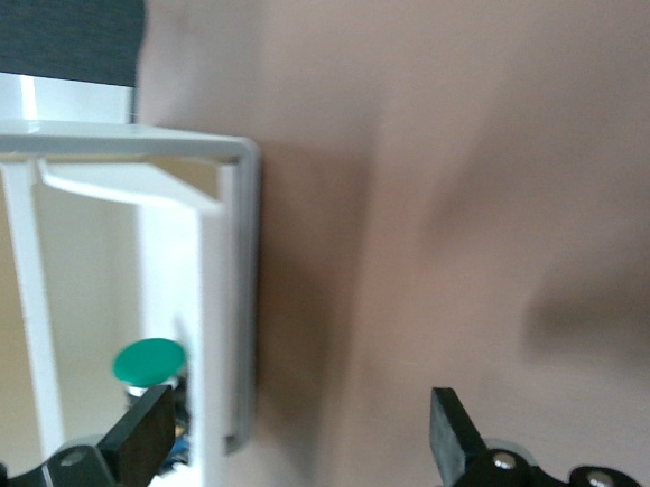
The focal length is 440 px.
In this picture, how far from the camera is the spot at (618, 190) (cm)? Return JSON. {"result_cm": 13.4}
Depth estimate for the button at (149, 359), please. In cm, please. Return JSON. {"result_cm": 33.1}
Please estimate how far the spot at (563, 27) lies from the button at (149, 359). In cm, please. Return JSON. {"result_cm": 32.7}
What's the depth to the spot at (243, 175) (cm)? Return JSON. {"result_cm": 33.3}
Report the depth difference of the spot at (12, 230) with respect to the spot at (531, 168). In cm, please. Return JSON. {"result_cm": 10.8}
